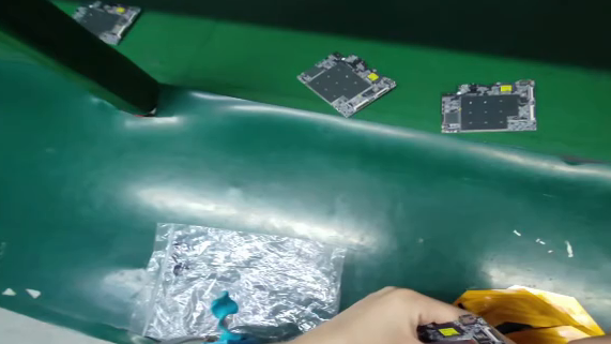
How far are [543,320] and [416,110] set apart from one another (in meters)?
0.291

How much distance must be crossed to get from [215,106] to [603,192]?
1.348 ft

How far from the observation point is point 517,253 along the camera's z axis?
0.836ft

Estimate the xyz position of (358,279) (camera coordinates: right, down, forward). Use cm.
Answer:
(4.7, 13.2, 29.3)

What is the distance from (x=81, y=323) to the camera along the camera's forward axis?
37.9cm

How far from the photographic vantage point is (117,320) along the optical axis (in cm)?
36.3

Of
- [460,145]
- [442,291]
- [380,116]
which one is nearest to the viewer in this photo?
[442,291]

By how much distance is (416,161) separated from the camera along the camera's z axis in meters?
0.318

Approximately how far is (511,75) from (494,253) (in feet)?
0.858

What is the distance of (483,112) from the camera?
330mm

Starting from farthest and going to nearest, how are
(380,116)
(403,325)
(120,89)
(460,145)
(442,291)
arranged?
(120,89)
(380,116)
(460,145)
(442,291)
(403,325)

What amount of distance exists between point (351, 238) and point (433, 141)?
0.488 ft

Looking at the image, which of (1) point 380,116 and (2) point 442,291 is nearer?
(2) point 442,291

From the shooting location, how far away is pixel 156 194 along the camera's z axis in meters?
0.408

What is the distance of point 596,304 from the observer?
21.7 centimetres

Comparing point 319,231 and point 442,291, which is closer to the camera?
point 442,291

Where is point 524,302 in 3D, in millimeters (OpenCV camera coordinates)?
(183, 144, 232)

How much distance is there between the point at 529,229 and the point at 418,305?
0.165 metres

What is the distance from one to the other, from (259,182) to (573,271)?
320mm

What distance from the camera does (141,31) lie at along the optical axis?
529 millimetres

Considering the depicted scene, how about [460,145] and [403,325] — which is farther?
[460,145]

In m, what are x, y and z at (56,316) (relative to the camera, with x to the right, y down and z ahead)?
(-0.265, 0.209, 0.395)

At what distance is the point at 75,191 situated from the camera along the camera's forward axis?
450 millimetres
